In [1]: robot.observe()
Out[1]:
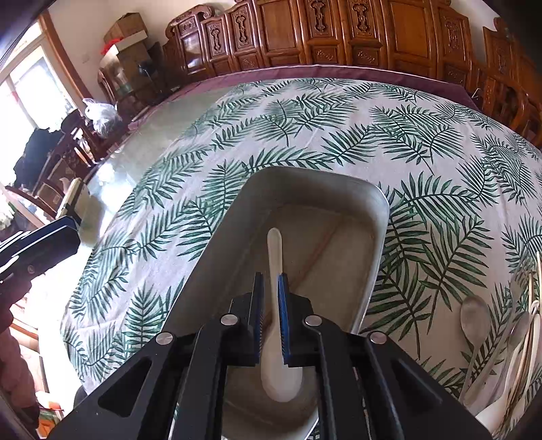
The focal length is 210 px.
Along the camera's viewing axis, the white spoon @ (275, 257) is 19.2 centimeters out.
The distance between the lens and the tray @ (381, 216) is 14.8 centimeters.
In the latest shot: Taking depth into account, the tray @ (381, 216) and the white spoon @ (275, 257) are 10.1 centimeters apart.
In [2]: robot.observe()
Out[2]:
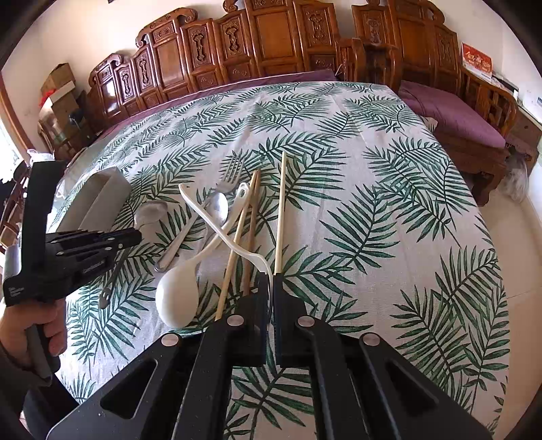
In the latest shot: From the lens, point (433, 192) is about 20.3 centimeters away.
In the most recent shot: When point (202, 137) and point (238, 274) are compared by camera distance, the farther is point (202, 137).
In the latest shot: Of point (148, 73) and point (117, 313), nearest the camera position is point (117, 313).
